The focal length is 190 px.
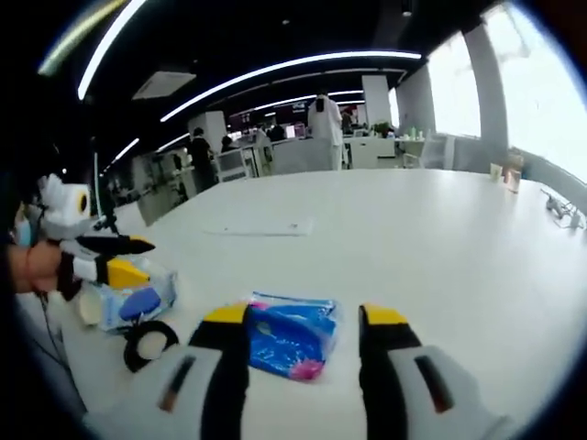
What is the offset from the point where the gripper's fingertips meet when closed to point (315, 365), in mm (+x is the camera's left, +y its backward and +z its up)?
(-3, -26, -87)

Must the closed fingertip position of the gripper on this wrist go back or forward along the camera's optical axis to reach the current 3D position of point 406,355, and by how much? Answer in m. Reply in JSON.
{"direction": "back", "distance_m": 0.078}

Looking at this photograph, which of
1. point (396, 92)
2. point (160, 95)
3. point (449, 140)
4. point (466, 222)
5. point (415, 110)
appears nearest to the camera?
point (466, 222)

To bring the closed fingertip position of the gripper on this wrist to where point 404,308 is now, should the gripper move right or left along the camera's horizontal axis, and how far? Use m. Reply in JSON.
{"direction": "right", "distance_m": 0.121}

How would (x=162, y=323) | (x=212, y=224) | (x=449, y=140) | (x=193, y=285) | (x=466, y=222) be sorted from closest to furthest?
(x=162, y=323)
(x=193, y=285)
(x=466, y=222)
(x=212, y=224)
(x=449, y=140)

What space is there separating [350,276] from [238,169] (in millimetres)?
2836

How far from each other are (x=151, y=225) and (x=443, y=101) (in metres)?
4.400

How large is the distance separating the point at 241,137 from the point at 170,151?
316.7 cm

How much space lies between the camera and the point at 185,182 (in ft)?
12.832

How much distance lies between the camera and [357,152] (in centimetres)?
272.3

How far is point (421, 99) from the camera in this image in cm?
318.7

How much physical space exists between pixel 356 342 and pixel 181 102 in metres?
5.527

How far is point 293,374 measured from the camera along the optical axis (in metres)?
0.151

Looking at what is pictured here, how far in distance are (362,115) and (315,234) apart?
19.532ft

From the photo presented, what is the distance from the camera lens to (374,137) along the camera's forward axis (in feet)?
8.772

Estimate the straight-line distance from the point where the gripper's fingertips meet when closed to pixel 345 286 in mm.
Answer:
152

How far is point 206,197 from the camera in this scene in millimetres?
876

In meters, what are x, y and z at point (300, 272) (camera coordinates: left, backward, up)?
(0.002, -0.309, -0.082)

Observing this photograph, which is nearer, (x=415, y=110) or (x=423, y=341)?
(x=423, y=341)

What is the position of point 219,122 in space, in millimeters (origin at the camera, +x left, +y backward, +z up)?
(2606, -5120, 3194)

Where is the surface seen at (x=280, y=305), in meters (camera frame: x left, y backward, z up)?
(0.030, -0.249, -0.115)

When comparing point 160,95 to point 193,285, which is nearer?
point 193,285

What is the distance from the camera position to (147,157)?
3902 mm

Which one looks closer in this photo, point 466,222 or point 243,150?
point 466,222

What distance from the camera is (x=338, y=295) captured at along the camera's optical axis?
9.90 inches

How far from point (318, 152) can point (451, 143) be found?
2067 mm

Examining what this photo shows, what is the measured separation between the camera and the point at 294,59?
8.907ft
